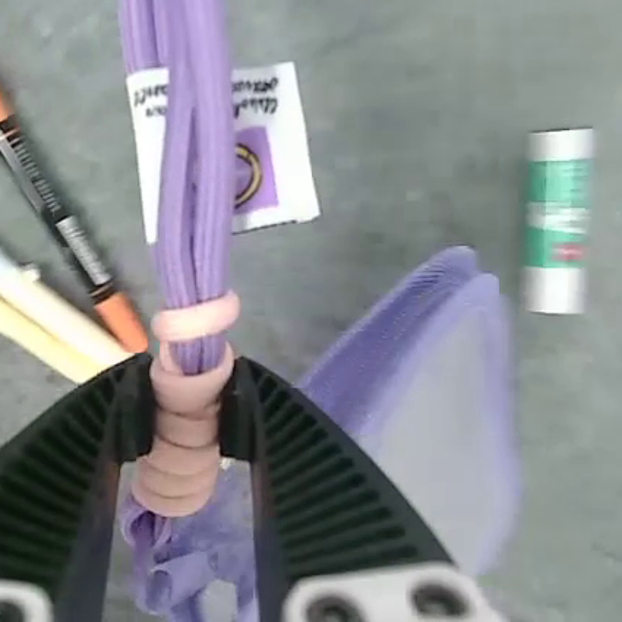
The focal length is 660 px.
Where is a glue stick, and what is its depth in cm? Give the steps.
Position in the image: (558, 220)
Edges: (553, 314), (561, 130)
Size in the image = sqrt((561 - 553)**2 + (314 - 130)**2) = 184 px
Actual size ~ 8.4 cm
Distance from the camera = focal length * actual size / size in the image = 660 * 8.4 / 184 = 30.1 cm
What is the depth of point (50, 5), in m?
0.243
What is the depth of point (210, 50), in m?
0.104
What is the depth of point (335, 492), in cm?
9.4
